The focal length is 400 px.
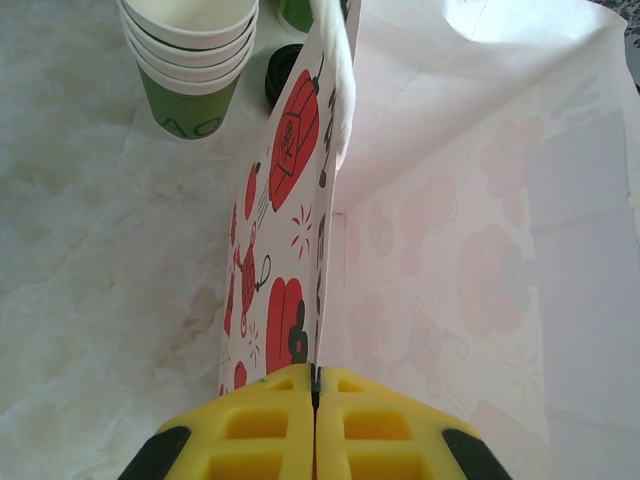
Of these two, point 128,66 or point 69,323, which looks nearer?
point 69,323

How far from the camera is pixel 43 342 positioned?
297 mm

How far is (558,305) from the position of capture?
151mm

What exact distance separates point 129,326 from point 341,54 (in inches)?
11.59

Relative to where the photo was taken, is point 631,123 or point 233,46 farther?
point 233,46

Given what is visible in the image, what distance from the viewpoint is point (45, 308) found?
30.3 centimetres

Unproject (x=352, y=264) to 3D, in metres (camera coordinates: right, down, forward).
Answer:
(0.033, 0.018, 0.334)

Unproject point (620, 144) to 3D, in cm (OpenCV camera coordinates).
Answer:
(10.6, -3.4, 13.5)

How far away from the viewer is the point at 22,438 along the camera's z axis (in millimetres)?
278

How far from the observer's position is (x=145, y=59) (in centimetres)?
26.0

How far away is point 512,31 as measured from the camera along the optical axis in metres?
0.146

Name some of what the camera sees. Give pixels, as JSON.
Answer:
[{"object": "lid", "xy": [283, 75]}]

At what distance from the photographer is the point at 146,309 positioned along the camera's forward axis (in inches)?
12.76

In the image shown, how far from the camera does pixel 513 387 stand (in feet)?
0.549

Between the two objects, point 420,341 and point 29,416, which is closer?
point 420,341

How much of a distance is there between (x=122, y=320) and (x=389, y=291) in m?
0.214

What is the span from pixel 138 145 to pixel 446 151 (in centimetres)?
27.4

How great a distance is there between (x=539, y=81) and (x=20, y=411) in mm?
380
